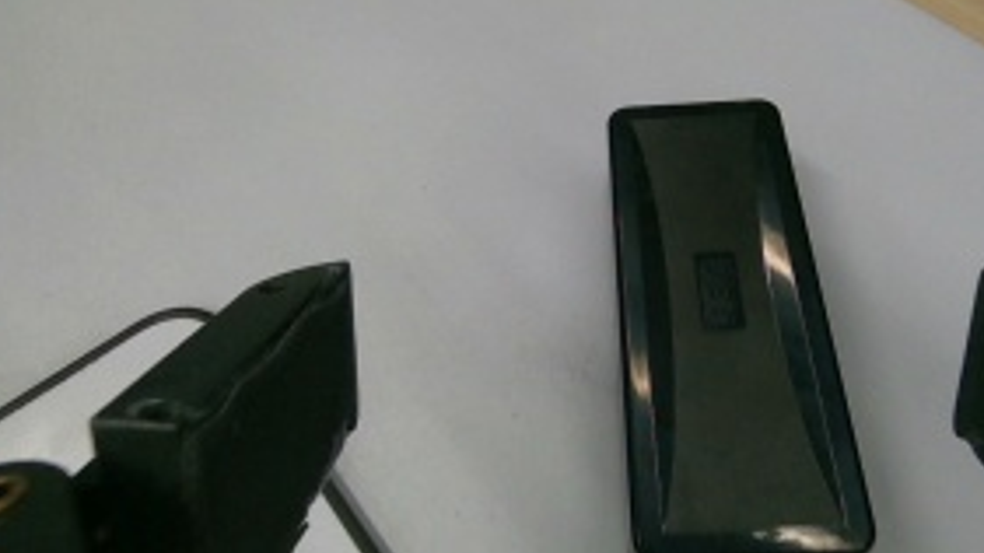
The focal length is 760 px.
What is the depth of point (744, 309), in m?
0.18
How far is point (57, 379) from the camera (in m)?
0.21
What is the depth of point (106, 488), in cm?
6.1
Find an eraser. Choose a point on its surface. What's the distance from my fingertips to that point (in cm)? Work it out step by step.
Where the fingertips would meet: pixel (640, 289), depth ≈ 11.2 cm
Eraser: pixel (733, 341), depth ≈ 17.5 cm
Forward = object depth − fingertip depth = 17.5 − 11.2 = 6.3 cm
Right of the fingertips ≈ 2.6 cm
Down from the fingertips ≈ 1.6 cm
Straight-line distance = √(forward² + right² + down²) = √(6.3² + 2.6² + 1.6²) = 7.0 cm
